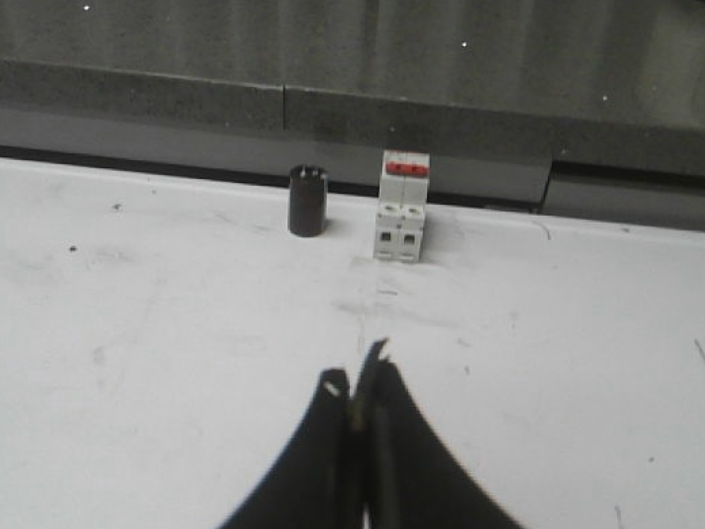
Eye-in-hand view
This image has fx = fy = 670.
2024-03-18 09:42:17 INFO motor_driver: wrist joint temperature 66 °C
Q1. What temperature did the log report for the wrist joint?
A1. 66 °C

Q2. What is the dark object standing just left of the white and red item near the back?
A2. It's a dark cylinder with small metal terminals on top, which looks like a capacitor.

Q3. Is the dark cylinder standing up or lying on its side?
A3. It is standing upright.

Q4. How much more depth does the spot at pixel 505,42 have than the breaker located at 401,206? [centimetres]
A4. 18.2 centimeters

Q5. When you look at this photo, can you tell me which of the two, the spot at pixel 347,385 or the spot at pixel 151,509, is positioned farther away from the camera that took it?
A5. The spot at pixel 151,509

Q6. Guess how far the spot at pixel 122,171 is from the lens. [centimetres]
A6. 60.5 centimeters

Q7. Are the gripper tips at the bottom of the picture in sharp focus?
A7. No, the gripper tips look blurry.

